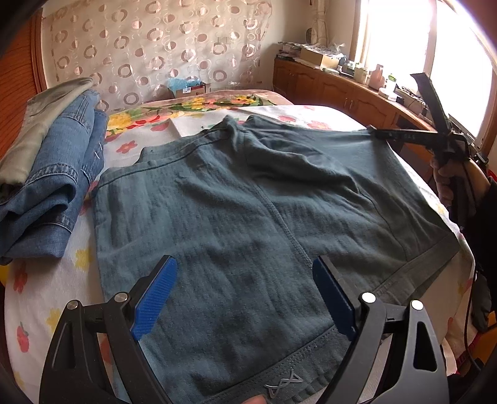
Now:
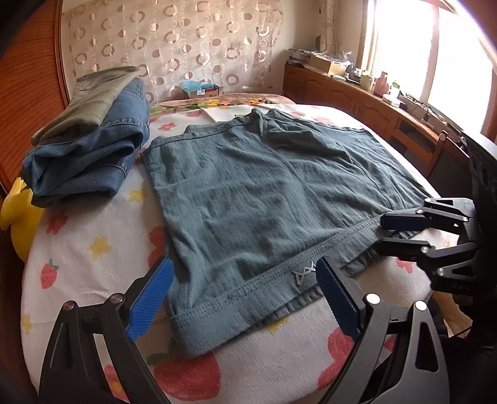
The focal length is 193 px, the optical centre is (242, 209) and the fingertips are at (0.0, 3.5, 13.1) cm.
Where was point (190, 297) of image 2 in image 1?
out of view
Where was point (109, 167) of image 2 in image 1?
[48, 227]
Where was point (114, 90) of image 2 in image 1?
[42, 125]
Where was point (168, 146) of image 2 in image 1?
[116, 185]
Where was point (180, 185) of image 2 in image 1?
[121, 256]
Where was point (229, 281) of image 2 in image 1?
[184, 399]
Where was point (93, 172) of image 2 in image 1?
[33, 233]
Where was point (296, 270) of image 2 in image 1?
[269, 384]
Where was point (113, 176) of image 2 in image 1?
[52, 238]
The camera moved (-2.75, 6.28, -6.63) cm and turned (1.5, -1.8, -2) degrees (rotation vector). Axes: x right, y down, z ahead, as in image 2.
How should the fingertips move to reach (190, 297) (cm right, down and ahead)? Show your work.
Match in image 1: out of view, so can't triangulate
Depth: about 11.8 cm
Right of the camera: about -3.6 cm
Down from the camera: about 6.0 cm
From the fingertips = (right, down, depth) - fingertips = (-3.6, 6.0, 11.8) - (0.0, 3.5, 13.1) = (-3.6, 2.5, -1.3) cm
Between the fingers? no
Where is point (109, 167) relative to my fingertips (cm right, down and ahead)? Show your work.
Match in image 1: (48, 227)
Lens distortion: too large to triangulate
Depth: about 18.2 cm
Right of the camera: about -15.6 cm
Down from the camera: about -4.9 cm
From the fingertips = (right, down, depth) - fingertips = (-15.6, -4.9, 18.2) - (0.0, 3.5, 13.1) = (-15.6, -8.4, 5.1) cm
Between the fingers? no
